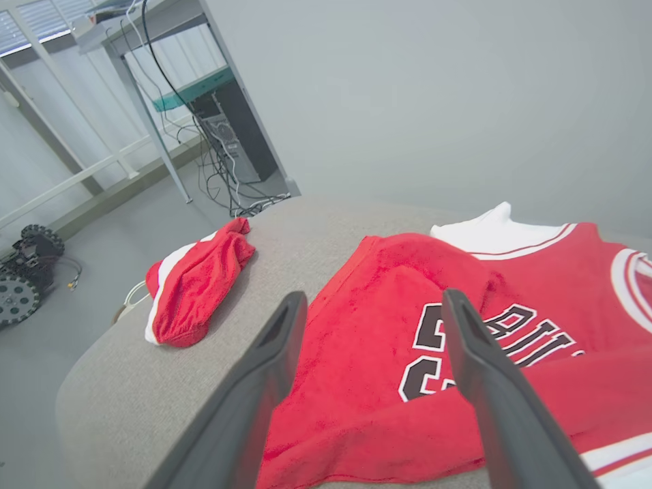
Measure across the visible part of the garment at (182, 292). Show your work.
True size ~ 17.2 cm
Edges: (153, 343), (220, 229)
Size in the image = sqrt((220 - 153)**2 + (343 - 229)**2) = 132 px
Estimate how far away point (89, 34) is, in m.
1.226
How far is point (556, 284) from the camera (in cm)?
29.2
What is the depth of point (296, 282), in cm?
40.8
